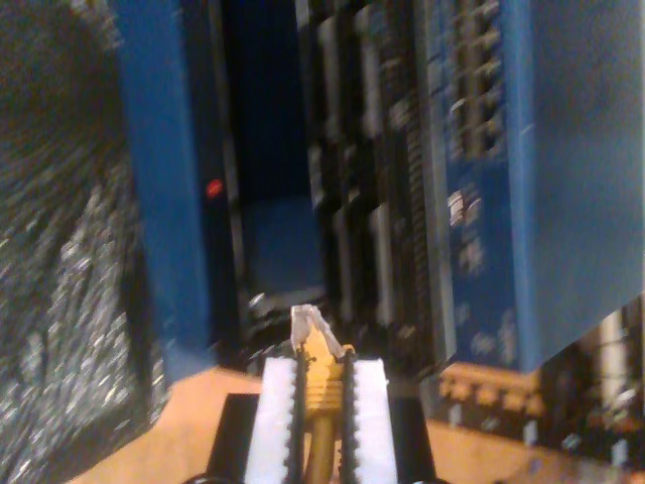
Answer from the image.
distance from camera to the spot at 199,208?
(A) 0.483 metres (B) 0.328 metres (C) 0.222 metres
A
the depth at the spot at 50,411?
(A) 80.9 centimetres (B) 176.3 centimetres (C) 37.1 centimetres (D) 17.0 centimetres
C
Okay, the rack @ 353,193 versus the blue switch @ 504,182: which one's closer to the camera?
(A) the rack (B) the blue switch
B
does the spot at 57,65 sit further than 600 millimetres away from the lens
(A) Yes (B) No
B
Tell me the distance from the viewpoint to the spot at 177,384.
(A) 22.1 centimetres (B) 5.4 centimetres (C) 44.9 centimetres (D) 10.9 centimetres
C
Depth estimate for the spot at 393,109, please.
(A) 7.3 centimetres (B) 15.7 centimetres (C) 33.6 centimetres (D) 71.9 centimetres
C
